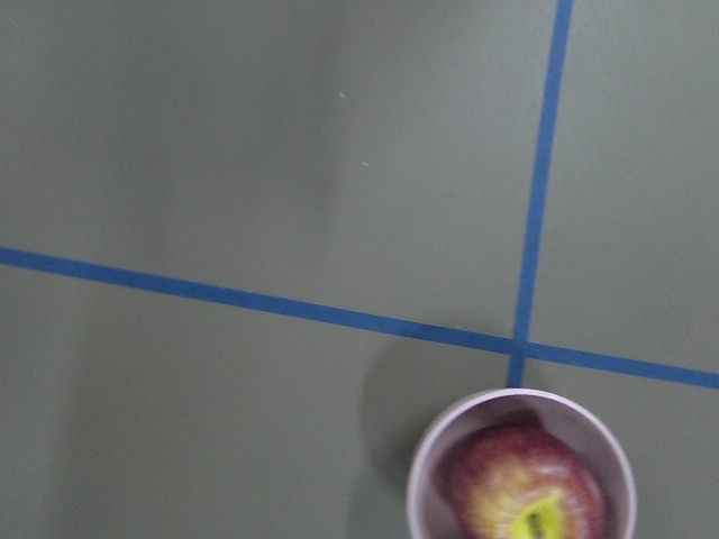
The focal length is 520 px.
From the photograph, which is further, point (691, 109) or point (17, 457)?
point (691, 109)

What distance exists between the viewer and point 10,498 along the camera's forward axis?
291mm

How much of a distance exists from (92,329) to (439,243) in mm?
204

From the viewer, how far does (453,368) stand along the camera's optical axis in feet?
1.01

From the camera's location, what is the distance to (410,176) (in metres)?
0.30

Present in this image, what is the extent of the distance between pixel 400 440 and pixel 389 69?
8.55 inches

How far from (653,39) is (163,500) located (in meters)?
0.40

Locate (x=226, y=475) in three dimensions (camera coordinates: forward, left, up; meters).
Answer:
(0.299, 0.076, -0.117)

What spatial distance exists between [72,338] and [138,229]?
72 millimetres

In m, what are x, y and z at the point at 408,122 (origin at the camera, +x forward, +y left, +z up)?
(0.305, -0.029, 0.087)

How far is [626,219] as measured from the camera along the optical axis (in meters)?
0.31

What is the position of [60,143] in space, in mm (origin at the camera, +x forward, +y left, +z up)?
(293, 169, 73)

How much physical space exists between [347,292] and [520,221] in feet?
0.36

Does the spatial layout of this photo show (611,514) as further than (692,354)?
No

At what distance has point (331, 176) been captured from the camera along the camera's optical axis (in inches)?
11.90

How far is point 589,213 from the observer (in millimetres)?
313

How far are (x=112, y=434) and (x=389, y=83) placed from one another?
0.26m

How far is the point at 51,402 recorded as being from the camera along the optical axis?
29.3 cm

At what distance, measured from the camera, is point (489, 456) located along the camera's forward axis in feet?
0.91

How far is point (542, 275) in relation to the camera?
0.31 meters
